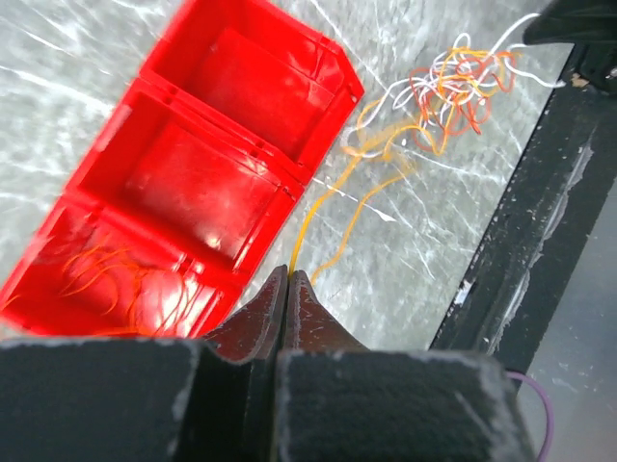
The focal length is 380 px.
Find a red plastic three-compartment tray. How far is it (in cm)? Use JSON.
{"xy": [266, 74], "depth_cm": 41.2}
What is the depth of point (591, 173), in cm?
44.6
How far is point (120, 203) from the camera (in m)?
0.36
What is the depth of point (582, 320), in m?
0.45
